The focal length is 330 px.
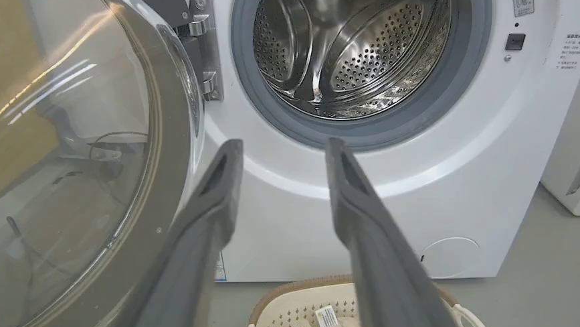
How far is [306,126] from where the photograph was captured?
489mm

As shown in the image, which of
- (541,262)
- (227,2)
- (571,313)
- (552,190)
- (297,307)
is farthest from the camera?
(552,190)

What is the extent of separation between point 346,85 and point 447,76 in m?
0.389

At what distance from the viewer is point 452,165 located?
503 millimetres

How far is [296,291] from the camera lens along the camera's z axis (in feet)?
1.645

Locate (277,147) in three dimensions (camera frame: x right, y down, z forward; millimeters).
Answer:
(-20, -25, 502)

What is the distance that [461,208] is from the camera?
544 mm

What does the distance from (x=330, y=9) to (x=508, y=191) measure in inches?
20.51

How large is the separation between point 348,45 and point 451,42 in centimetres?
36.6

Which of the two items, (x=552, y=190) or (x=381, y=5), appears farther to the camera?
(x=552, y=190)

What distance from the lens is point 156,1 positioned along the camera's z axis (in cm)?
29.6

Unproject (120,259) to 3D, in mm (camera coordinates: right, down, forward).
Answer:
(-158, 89, 311)

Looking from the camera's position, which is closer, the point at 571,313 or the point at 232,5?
the point at 232,5

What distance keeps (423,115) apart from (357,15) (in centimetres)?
38.7

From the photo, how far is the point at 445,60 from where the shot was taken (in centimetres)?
45.0

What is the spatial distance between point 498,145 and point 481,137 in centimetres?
2.5

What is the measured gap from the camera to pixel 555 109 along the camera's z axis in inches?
17.37

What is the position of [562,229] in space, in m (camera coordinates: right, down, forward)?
(0.652, 0.159, 0.778)

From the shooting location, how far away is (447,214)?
0.552 meters

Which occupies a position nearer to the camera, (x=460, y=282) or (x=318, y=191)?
(x=318, y=191)

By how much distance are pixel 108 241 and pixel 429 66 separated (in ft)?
1.543

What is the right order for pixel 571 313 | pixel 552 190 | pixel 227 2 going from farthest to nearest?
pixel 552 190
pixel 571 313
pixel 227 2

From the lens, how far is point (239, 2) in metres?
0.384
